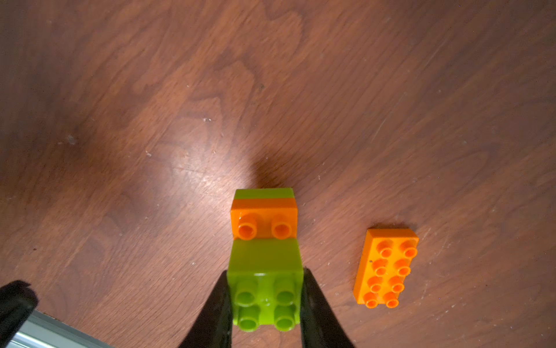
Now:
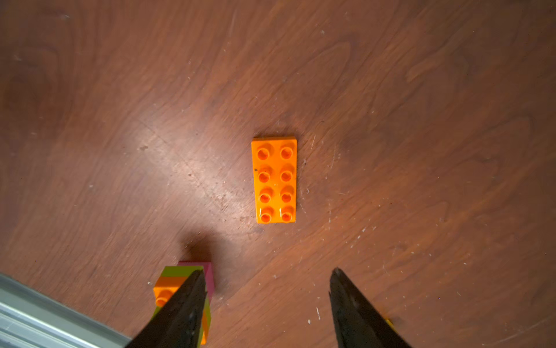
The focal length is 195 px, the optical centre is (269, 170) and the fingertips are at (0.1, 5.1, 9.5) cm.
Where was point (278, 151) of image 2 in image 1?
[402, 249]
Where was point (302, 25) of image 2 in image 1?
[446, 136]
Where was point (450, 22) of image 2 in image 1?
out of view
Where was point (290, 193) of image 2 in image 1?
[402, 284]
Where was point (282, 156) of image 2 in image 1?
[405, 254]
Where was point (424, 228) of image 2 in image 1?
[513, 306]
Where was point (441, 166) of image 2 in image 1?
[545, 256]
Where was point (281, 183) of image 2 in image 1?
[396, 276]
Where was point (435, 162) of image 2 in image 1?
[540, 253]
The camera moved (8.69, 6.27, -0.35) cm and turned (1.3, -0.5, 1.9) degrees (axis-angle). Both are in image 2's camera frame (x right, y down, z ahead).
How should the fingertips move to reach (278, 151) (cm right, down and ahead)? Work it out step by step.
Same point in image 1: (402, 249)
Lens distortion: small
With the camera's turn undone = (402, 249) rotated by (-1.3, 0.5, -1.9) degrees = (408, 250)
Disparity in x = 408 − 278 = 130 px
Pixels from centre = 408 − 269 = 139 px
Depth = (focal length × move right − pixels from centre × move ahead) / disparity = (195 × 8.69 − 139 × (-0.35)) / 130 = (1694.55 − (-48.65)) / 130 = 1743.2 / 130 = 13.4 cm
Right of the camera = (x − centre x) × depth / focal length = (278 − 269) × 13.4 / 195 = 0.6 cm
Down from the camera = (y − centre y) × depth / focal length = (151 − 170) × 13.4 / 195 = -1.3 cm
Offset = (right, down, depth) − fingertips = (0.6, -1.3, 13.4) − (0.1, 5.1, 9.5) = (0.5, -6.4, 3.9) cm
Between the fingers? no
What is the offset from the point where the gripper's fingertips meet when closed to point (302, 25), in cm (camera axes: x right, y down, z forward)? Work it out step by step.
Same point in image 1: (446, 136)
Lens distortion: small
With the camera's turn undone = (446, 136) rotated by (-1.3, 0.5, -1.9) degrees = (447, 134)
Disparity in x = 447 − 302 = 145 px
Pixels from centre = 447 − 269 = 178 px
Depth = (focal length × move right − pixels from centre × move ahead) / disparity = (195 × 8.69 − 178 × (-0.35)) / 145 = (1694.55 − (-62.3)) / 145 = 1756.85 / 145 = 12.1 cm
Right of the camera ≈ 2.1 cm
Down from the camera ≈ -8.4 cm
Offset = (right, down, depth) − fingertips = (2.1, -8.4, 12.1) − (0.1, 5.1, 9.5) = (2.0, -13.5, 2.6) cm
Between the fingers? no
